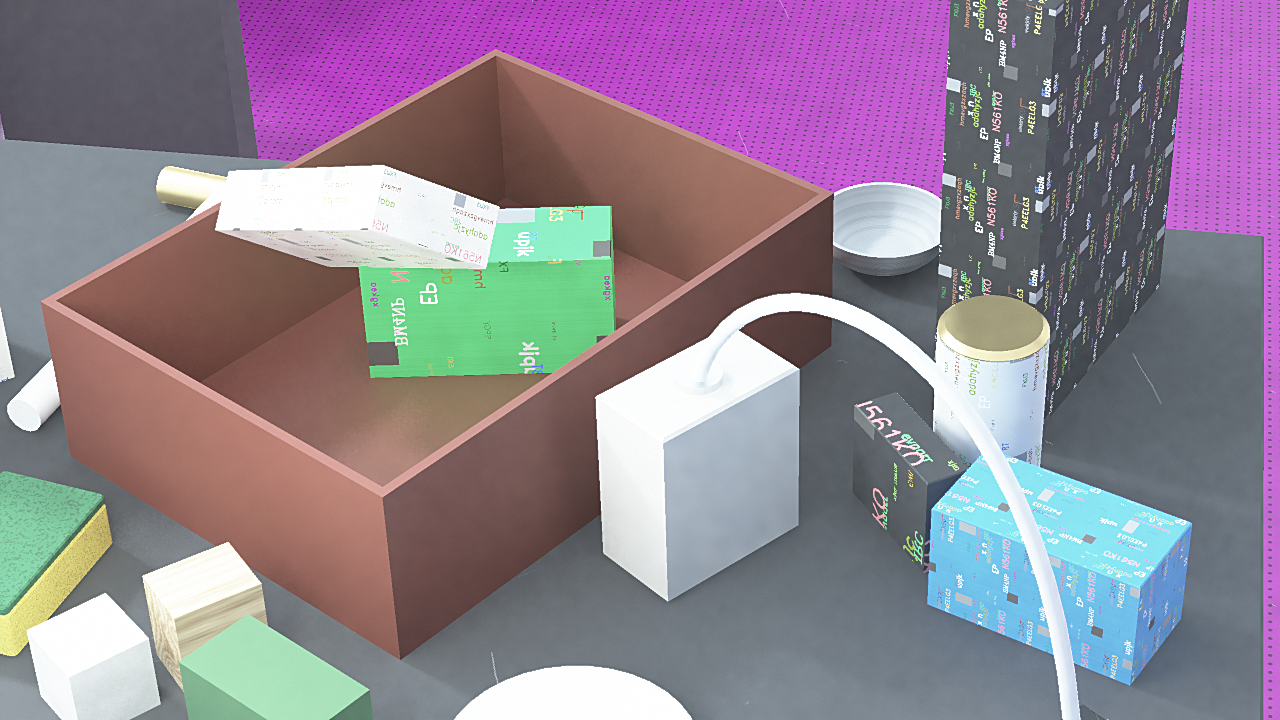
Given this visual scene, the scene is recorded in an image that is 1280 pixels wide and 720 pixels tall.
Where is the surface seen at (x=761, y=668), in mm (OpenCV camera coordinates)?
(69, 176, 1511)

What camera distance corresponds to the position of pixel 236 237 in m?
1.721

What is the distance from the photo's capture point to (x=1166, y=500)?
5.323 feet

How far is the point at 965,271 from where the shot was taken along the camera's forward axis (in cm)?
162.1

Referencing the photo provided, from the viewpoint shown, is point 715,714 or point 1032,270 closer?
point 715,714

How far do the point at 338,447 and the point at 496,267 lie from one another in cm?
15.2

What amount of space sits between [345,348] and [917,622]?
0.456 m

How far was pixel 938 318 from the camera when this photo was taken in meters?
1.653

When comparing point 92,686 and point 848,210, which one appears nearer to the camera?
point 92,686

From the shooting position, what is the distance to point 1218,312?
178.2 cm

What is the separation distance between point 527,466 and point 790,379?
0.161 metres

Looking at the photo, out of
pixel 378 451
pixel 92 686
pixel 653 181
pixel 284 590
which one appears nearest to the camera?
pixel 92 686

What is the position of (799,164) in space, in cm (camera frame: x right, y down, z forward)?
(20.6, -25.3, 343.5)

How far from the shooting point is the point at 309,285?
5.883 feet

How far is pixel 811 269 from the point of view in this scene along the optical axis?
1.708 m

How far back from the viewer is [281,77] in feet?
12.005

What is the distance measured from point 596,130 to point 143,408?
39.4 cm
